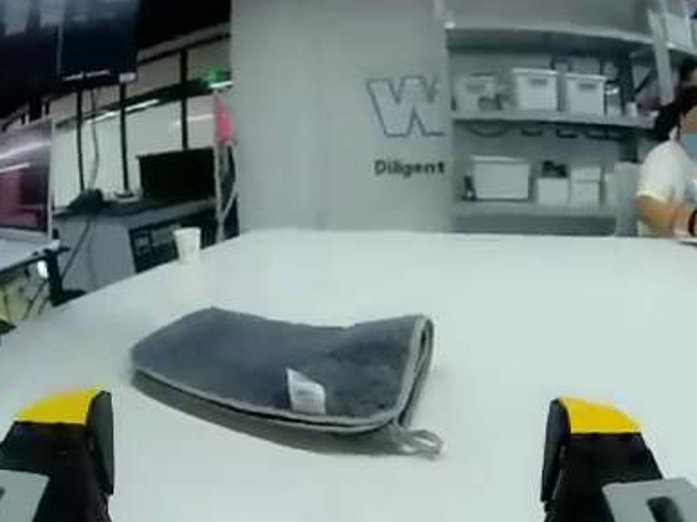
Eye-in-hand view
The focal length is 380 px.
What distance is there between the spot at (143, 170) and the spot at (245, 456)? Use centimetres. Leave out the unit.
393.3
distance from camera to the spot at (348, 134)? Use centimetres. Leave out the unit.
283.8
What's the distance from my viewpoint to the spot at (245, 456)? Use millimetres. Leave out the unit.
298
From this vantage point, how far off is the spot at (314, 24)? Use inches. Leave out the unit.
101.2
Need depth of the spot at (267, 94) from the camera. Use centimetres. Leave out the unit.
274.3
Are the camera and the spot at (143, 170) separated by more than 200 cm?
yes
